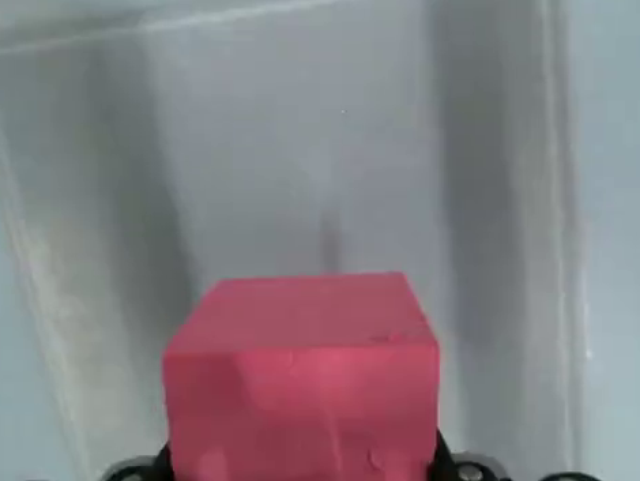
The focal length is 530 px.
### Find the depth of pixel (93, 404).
8.8 inches

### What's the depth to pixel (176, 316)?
8.4 inches

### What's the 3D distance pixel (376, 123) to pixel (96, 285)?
5.0 inches

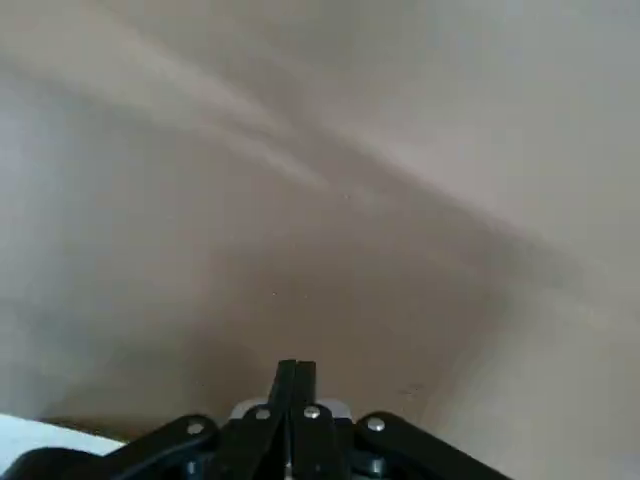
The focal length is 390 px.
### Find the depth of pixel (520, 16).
7.6 inches

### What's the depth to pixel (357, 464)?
3.9 inches

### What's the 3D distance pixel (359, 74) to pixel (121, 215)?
6.5 inches

